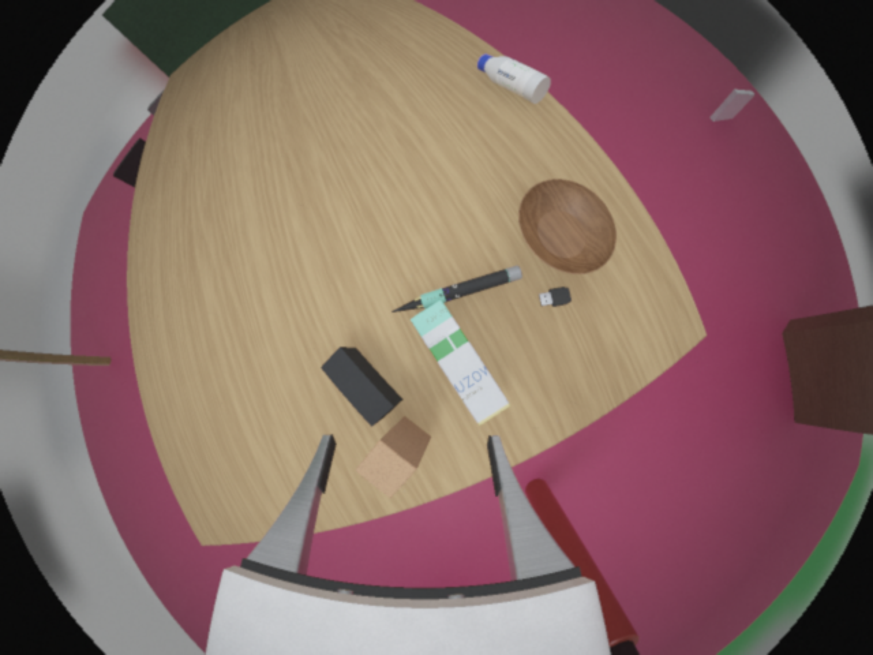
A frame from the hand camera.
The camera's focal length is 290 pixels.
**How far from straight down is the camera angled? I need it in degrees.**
8

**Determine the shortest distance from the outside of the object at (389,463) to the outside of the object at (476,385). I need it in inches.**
2.1

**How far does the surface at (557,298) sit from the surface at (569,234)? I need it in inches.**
3.0

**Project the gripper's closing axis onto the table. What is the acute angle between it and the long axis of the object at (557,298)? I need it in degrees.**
10

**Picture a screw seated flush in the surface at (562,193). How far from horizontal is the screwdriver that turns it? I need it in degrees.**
43

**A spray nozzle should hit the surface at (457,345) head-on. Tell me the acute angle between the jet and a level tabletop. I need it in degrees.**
90

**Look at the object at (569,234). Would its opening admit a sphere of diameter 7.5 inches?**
No.

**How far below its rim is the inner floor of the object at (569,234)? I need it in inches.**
1.0

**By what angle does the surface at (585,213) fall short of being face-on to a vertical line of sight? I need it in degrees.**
41

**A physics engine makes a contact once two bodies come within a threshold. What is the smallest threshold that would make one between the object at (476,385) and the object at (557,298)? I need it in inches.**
3.3

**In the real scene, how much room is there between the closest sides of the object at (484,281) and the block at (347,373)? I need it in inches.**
2.1

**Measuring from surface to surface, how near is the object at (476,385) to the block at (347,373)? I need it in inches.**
2.2

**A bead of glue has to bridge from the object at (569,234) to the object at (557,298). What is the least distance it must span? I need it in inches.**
0.7

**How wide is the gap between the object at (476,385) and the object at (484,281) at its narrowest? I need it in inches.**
0.2

